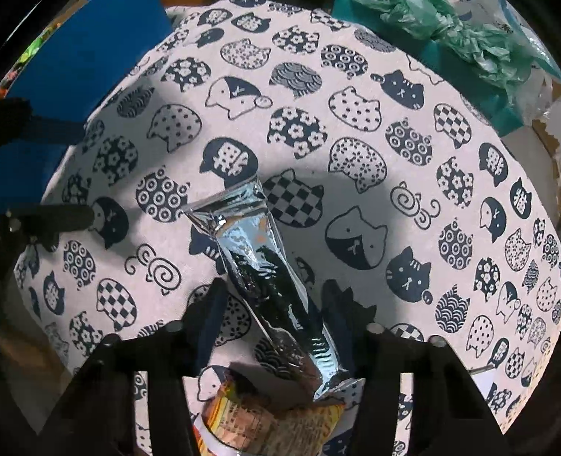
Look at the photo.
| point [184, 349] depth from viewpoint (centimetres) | 6.9 |
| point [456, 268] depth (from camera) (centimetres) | 13.2 |
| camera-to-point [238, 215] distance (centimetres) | 11.7 |
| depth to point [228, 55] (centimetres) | 14.4 |
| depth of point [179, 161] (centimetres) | 13.8 |
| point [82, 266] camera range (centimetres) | 12.3 |
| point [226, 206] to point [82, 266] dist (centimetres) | 13.1 |
